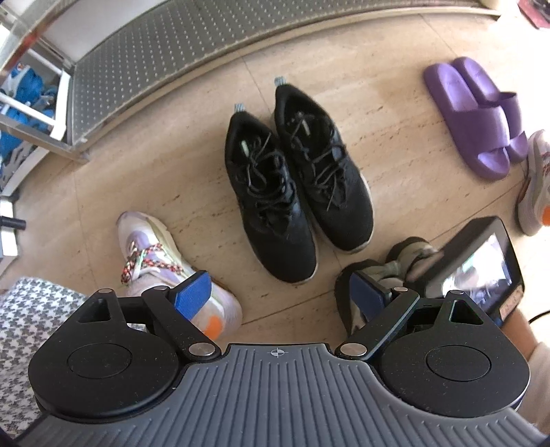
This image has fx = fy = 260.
What's the range from the camera to the studded metal step at (171, 55)? -> 40.5 cm.
How much distance separates the camera from point (411, 99)? -> 40.8 cm.
Straight-line distance, point (261, 259) to the studded metal step at (171, 55)? -> 42.7 cm.
Please report the distance between the lens and point (261, 259). -> 36.2 cm.
Estimate how far point (366, 28) lies from point (413, 15) in the physical scene. -> 16.5 cm.
What's the distance to point (413, 15) from the camera position? -> 42.3 cm.
